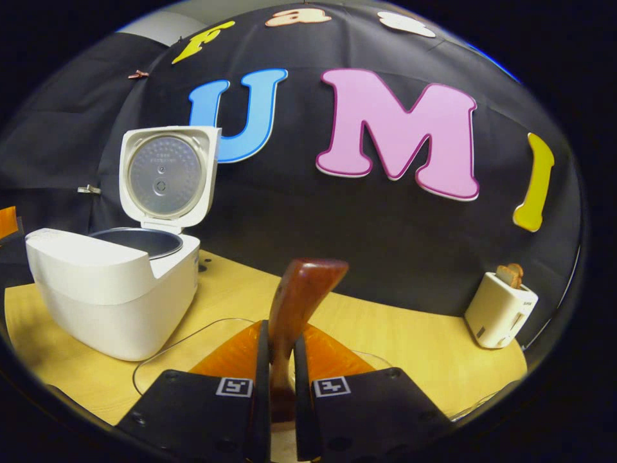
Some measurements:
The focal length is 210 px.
Give me the range from the camera to the cooker at (114, 289). Answer in cm.
About 13.1 cm.

Depth-wise, the wooden spoon at (299, 302) or the bench at (409, 347): which comes first?
The wooden spoon.

Measure the straight-line distance from the cooker at (114, 289) to the wooden spoon at (299, 302). Answer in cm.
About 19.4 cm.

If I drew a straight line from the spot at pixel (407, 312) to the bench at (409, 347), how long would it be (cm)?
About 17.4 cm.

Is the spot at pixel (436, 181) more distant from the camera than 30 cm? Write 1 for yes and 0 for no.
1

